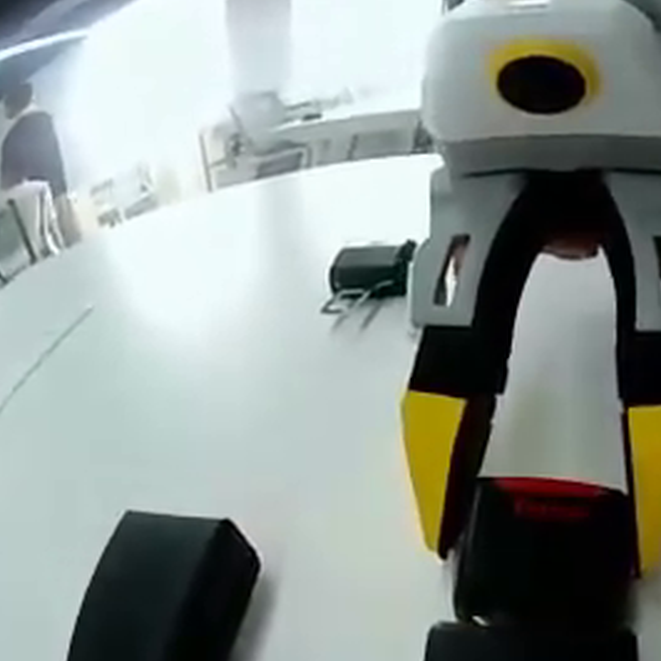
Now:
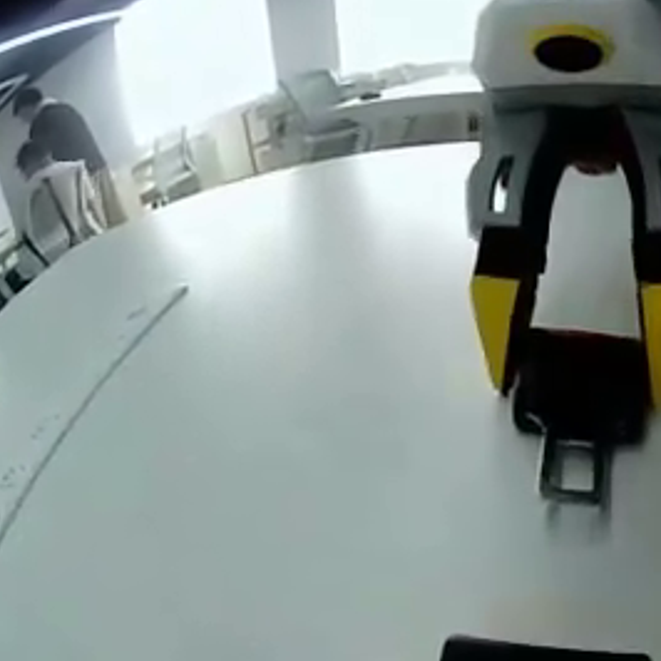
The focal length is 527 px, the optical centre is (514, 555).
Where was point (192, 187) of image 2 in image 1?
[149, 206]
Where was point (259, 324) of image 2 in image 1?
[138, 322]
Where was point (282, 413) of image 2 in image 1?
[130, 384]
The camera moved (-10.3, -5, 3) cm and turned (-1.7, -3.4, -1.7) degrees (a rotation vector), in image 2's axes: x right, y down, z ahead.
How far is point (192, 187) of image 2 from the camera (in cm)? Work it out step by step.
In image 1: (149, 206)
Lens distortion: too large to triangulate
Depth by eye ~ 259.6 cm
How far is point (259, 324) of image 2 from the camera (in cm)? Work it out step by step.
In image 1: (138, 322)
Lens distortion: too large to triangulate
Depth by eye ~ 27.1 cm
